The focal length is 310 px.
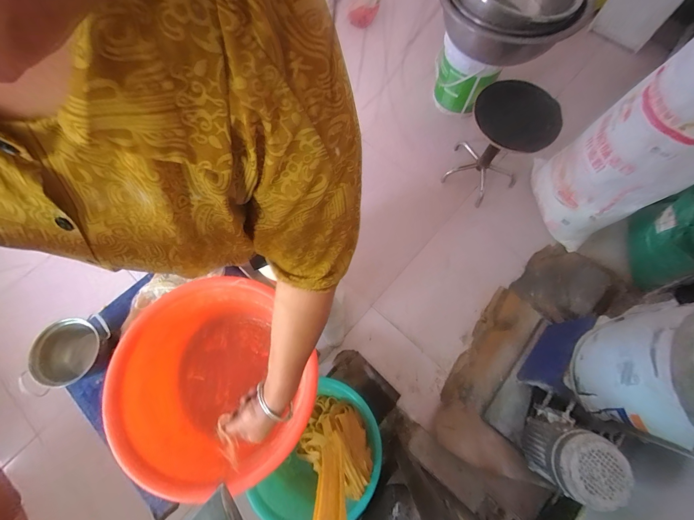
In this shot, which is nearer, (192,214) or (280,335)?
(192,214)

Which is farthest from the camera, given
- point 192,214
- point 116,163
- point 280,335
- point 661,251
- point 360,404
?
point 661,251

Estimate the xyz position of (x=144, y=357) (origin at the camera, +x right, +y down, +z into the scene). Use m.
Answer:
(-0.477, 0.231, 0.731)

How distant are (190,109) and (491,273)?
1.353 meters

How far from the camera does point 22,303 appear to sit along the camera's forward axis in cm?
110.7

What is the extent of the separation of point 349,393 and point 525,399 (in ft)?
2.132

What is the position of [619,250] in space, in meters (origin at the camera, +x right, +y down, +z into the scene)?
(1.104, -0.040, 1.255)

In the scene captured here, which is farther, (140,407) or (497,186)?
(497,186)

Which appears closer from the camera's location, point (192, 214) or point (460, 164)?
point (192, 214)

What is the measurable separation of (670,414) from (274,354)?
0.730 m

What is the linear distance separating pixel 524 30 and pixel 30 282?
198.5 cm

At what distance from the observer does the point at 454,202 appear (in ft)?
4.629

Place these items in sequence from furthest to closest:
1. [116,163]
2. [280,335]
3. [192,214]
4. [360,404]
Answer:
[360,404]
[280,335]
[192,214]
[116,163]

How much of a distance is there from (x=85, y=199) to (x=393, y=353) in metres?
1.151

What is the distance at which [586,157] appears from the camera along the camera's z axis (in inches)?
39.76

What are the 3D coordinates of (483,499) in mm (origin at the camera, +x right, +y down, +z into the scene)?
(449, 790, 1022)

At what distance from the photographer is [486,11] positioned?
1.045m

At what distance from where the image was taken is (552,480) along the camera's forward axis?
84.9 cm

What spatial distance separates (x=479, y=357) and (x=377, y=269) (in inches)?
20.94

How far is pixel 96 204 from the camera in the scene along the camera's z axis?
22.9cm

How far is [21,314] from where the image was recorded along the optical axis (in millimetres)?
1092

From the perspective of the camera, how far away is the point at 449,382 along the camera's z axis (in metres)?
1.192

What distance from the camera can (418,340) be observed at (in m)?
1.251
